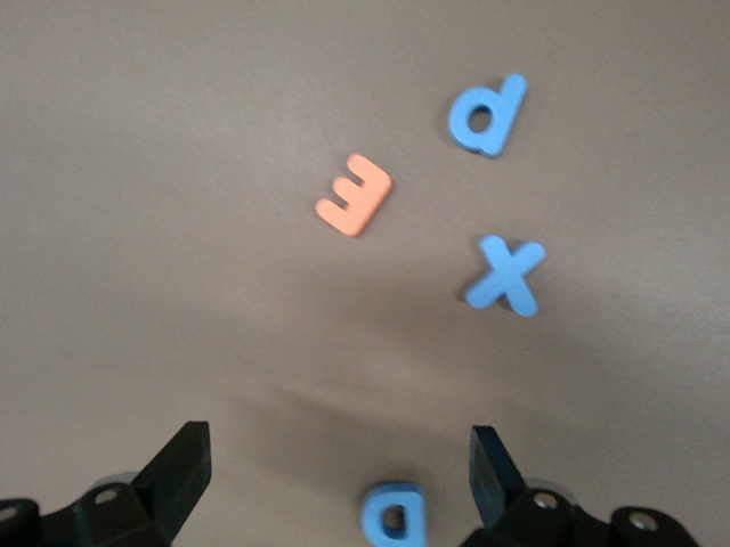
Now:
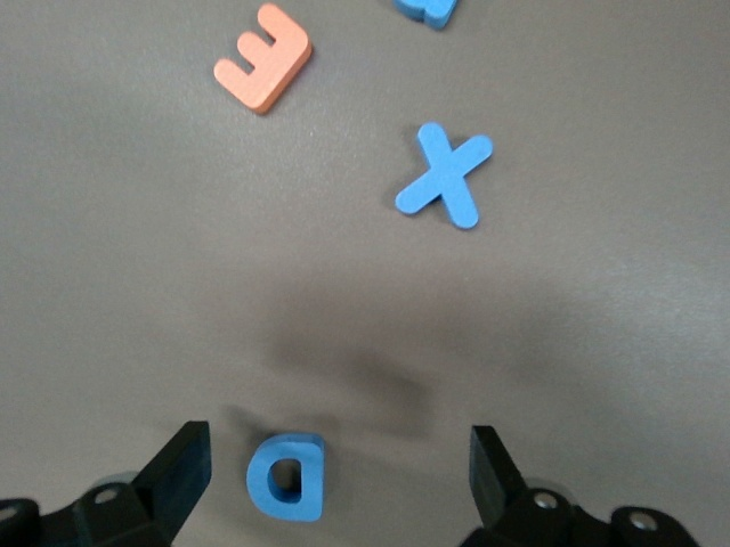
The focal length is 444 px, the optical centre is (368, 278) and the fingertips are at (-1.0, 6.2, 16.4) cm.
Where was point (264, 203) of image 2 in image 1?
[358, 304]
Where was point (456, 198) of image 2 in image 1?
[517, 293]
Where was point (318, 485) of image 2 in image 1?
[421, 525]
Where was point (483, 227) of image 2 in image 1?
[541, 315]
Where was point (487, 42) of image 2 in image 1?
[533, 167]
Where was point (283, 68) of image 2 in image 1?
[371, 202]
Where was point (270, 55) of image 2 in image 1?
[360, 193]
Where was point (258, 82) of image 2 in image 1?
[352, 215]
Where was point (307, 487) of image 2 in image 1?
[412, 527]
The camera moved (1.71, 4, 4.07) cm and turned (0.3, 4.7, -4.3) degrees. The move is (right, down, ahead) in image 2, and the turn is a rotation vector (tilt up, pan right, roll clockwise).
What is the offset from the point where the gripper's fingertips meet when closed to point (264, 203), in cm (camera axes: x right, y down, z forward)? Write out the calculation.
Same point in image 1: (358, 304)
Lens distortion: small
Without the rotation = (358, 304) rotated by (-0.3, -4.7, 4.3) degrees = (319, 304)
Disparity in y = 304 − 203 = 101 px
Pixels from centre = 304 − 278 = 26 px
Depth = (focal length × move down − pixels from centre × move ahead) ÷ disparity = (444 × 4 − 26 × 4.07) ÷ 101 = (1776 − 105.82) ÷ 101 = 1670.18 ÷ 101 = 16.5 cm
Right of the camera = (x − centre x) × depth ÷ focal length = (264 − 368) × 16.5 ÷ 444 = -3.9 cm
Down from the camera = (y − centre y) × depth ÷ focal length = (203 − 278) × 16.5 ÷ 444 = -2.8 cm
Offset = (right, down, depth) − fingertips = (-3.9, -2.8, 16.5) − (-1.0, 6.2, 16.4) = (-2.9, -9.0, 0.1) cm
Between the fingers? no
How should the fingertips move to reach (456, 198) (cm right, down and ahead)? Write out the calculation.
Same point in image 1: (517, 293)
Lens distortion: small
Without the rotation = (517, 293) rotated by (-0.3, -4.7, 4.3) degrees = (476, 304)
Disparity in y = 304 − 198 = 106 px
Pixels from centre = 304 − 278 = 26 px
Depth = (focal length × move down − pixels from centre × move ahead) ÷ disparity = (444 × 4 − 26 × 4.07) ÷ 106 = (1776 − 105.82) ÷ 106 = 1670.18 ÷ 106 = 15.8 cm
Right of the camera = (x − centre x) × depth ÷ focal length = (456 − 368) × 15.8 ÷ 444 = 3.1 cm
Down from the camera = (y − centre y) × depth ÷ focal length = (198 − 278) × 15.8 ÷ 444 = -2.8 cm
Offset = (right, down, depth) − fingertips = (3.1, -2.8, 15.8) − (-1.0, 6.2, 16.4) = (4.1, -9.0, -0.6) cm
Between the fingers? no
